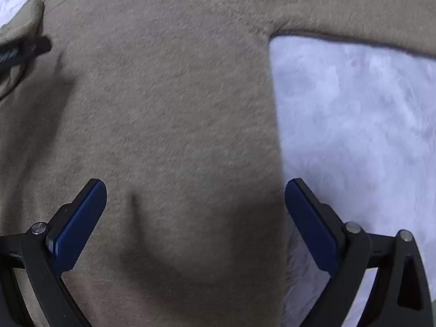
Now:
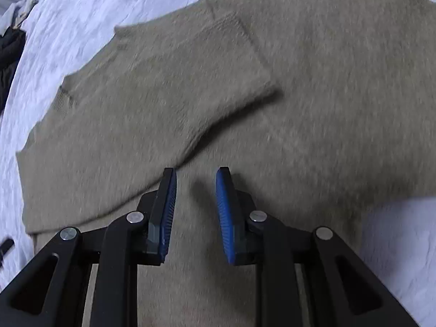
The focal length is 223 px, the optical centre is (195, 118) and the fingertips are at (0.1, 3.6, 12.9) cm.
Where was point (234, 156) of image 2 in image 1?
[172, 3]
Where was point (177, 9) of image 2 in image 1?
out of view
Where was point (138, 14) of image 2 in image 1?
out of view
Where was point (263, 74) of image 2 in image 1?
out of view
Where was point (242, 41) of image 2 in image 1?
out of view
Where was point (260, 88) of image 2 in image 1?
out of view
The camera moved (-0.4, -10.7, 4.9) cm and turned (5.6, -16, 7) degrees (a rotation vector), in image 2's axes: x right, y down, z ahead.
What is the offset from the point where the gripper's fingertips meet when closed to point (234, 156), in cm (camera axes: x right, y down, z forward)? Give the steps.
In image 1: (172, 3)
Lens distortion: too large to triangulate
Depth ~ 13.5 cm
Right of the camera = (x - centre x) * depth / focal length = (234 - 195) * 13.5 / 223 = 2.4 cm
Down from the camera = (y - centre y) * depth / focal length = (156 - 118) * 13.5 / 223 = 2.3 cm
Offset = (right, down, depth) - fingertips = (2.4, 2.3, 13.5) - (0.1, 3.6, 12.9) = (2.3, -1.3, 0.6) cm
Between the fingers? maybe
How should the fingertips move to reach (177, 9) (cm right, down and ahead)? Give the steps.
In image 1: out of view, so can't triangulate
Depth ~ 19.6 cm
Right of the camera ~ -1.7 cm
Down from the camera ~ -10.5 cm
Offset = (right, down, depth) - fingertips = (-1.7, -10.5, 19.6) - (0.1, 3.6, 12.9) = (-1.8, -14.1, 6.7) cm
Between the fingers? no
